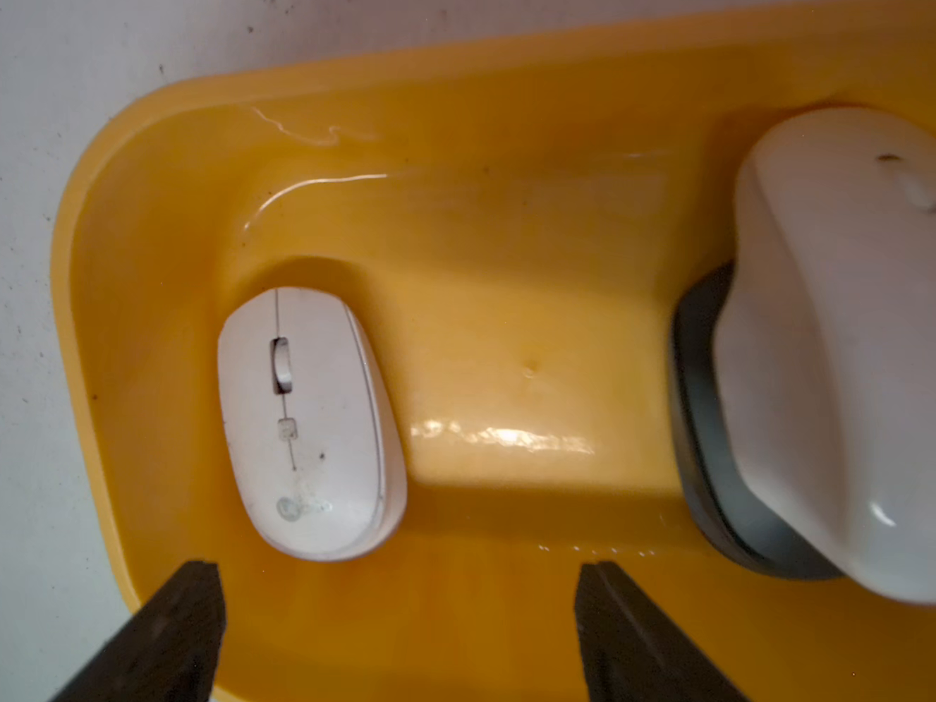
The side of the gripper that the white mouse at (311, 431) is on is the left.
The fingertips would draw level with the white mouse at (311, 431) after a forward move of 64 mm.
